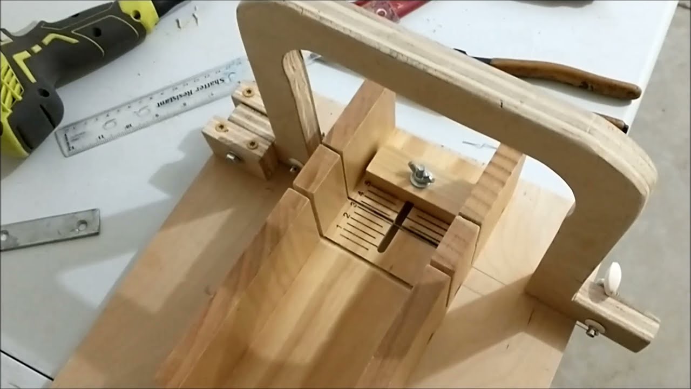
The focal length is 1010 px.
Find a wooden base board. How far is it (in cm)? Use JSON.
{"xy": [236, 223], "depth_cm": 90.8}
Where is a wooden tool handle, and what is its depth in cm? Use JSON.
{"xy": [568, 78], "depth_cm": 96.7}
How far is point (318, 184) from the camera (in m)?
0.81
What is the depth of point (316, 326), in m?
0.85
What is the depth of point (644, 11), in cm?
101.4
